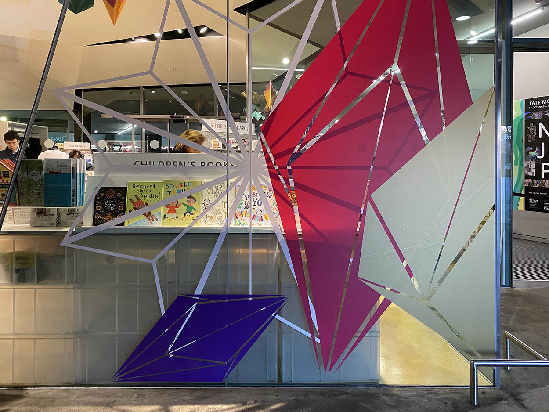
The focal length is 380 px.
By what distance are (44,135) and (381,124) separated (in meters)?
1.78

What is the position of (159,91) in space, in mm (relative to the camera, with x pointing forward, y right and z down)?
(2004, -611, -607)

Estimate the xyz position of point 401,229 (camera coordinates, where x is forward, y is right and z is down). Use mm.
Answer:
(2066, 693, 126)

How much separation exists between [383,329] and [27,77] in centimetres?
236

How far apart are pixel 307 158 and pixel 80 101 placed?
1227 mm

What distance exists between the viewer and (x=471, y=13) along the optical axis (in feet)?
6.74

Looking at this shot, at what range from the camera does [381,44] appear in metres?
2.00

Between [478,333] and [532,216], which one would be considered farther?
[532,216]

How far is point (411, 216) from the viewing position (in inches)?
81.2

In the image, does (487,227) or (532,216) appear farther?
(532,216)

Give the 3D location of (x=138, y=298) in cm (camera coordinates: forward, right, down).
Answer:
(209, -76, 51)

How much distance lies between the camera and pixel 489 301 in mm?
2102

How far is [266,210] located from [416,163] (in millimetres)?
847

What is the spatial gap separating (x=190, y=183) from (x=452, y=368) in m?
1.78

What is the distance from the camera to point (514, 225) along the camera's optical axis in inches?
260

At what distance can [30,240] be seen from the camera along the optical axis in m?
2.06

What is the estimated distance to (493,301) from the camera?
2104 millimetres

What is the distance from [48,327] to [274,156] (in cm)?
155

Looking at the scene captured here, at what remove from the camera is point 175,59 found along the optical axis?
1998mm

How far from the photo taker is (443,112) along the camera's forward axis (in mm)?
2025
